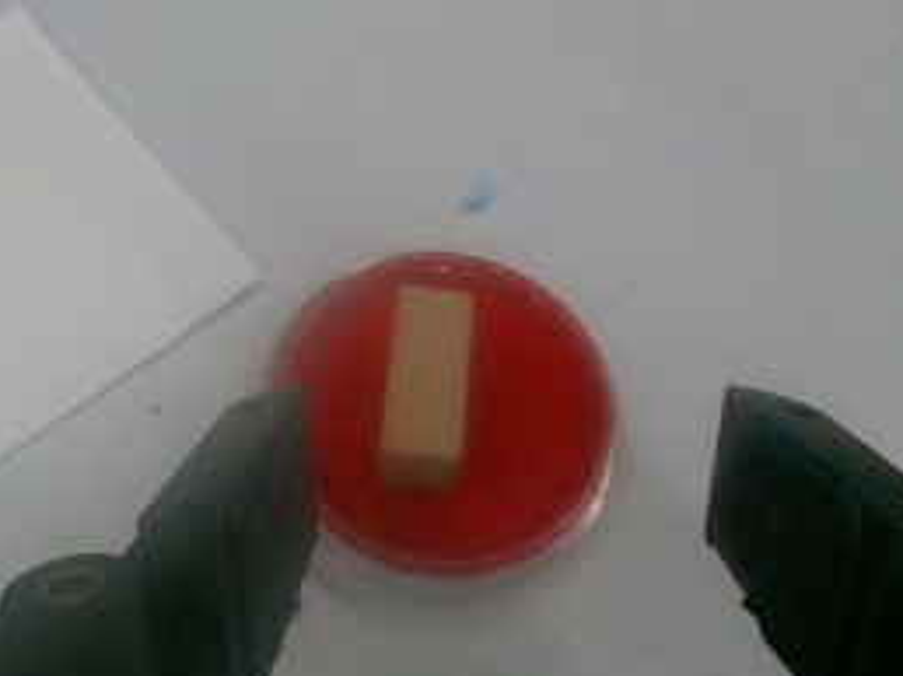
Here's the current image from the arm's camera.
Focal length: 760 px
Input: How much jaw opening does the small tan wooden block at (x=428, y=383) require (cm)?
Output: 1.6 centimeters
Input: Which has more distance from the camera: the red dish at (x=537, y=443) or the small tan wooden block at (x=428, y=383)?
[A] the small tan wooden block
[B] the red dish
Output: B
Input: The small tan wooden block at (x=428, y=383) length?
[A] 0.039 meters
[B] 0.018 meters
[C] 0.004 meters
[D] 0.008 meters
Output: A
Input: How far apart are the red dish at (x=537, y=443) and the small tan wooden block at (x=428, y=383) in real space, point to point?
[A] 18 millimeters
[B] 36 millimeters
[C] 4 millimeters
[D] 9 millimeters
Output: B
